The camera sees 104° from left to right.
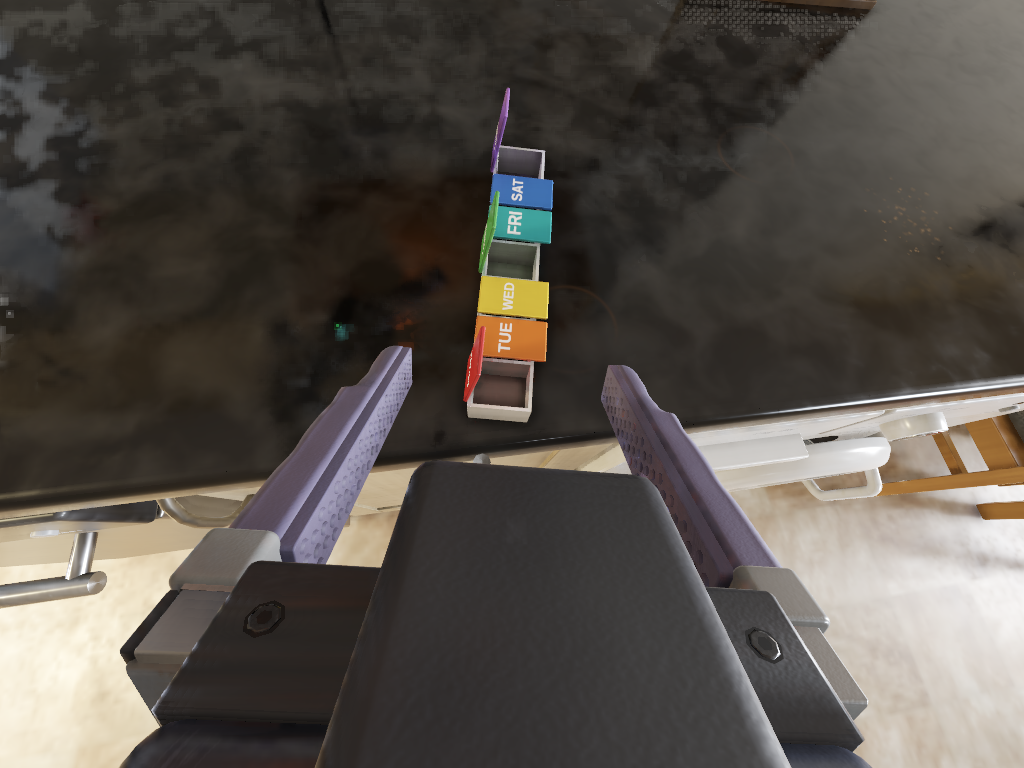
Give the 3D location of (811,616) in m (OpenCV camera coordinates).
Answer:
(0.052, 0.041, 0.070)

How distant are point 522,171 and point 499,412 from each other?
0.690 ft

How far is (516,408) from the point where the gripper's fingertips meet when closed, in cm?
7.0

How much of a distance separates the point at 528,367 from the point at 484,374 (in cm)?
3.3

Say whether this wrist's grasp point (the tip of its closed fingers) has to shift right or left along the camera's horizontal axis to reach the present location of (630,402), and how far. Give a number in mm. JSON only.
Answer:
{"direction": "right", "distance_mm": 42}

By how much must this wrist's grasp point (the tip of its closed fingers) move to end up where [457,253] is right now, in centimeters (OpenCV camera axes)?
(-4.0, -9.4, 13.1)

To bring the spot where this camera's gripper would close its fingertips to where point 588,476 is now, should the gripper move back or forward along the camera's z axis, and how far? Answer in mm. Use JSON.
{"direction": "back", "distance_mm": 119}

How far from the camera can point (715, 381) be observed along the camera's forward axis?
0.915ft

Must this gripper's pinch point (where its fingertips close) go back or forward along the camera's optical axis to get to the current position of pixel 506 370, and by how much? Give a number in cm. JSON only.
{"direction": "forward", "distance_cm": 8.8}

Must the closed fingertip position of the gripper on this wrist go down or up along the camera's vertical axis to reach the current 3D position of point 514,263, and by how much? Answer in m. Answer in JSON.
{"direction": "up", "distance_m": 0.085}

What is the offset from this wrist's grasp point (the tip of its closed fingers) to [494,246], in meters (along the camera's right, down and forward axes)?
(-0.011, -0.092, 0.112)

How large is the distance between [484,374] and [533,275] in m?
0.08

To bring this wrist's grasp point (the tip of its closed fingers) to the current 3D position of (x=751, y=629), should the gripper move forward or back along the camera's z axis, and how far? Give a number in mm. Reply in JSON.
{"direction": "back", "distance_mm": 112}

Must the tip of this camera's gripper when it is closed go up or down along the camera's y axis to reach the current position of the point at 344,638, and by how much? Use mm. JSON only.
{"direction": "down", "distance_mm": 37}

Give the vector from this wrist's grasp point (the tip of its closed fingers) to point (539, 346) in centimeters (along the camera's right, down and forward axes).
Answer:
(1.8, -1.9, 7.9)

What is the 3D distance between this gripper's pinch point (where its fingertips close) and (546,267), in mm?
159

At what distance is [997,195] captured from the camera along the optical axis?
36.7 centimetres

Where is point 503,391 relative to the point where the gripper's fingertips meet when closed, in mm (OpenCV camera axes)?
(-4, 9, 94)

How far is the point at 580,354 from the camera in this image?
0.913 feet

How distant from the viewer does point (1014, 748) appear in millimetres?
1006
